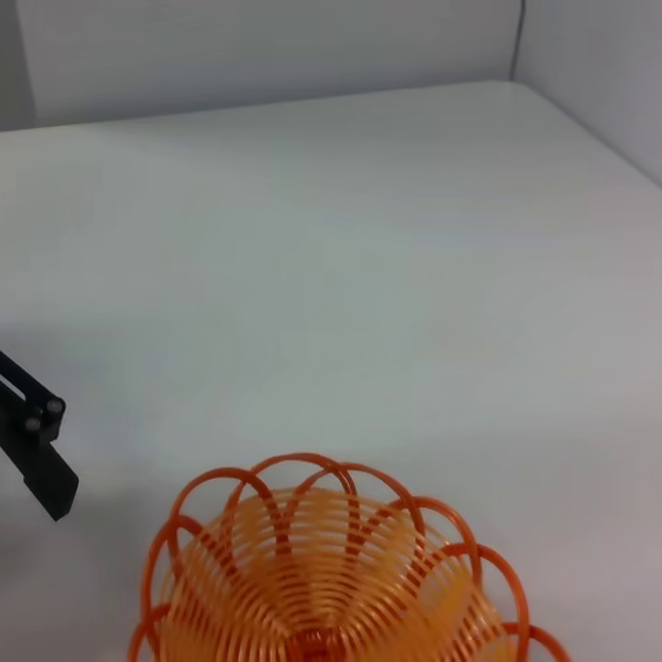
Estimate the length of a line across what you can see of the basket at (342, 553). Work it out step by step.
Real size ≈ 11.7 cm
Edges: (146, 557), (502, 557)
Size in the image = 502 - 146 = 356 px
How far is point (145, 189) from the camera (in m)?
0.578
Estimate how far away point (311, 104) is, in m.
0.690
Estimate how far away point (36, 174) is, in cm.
59.9
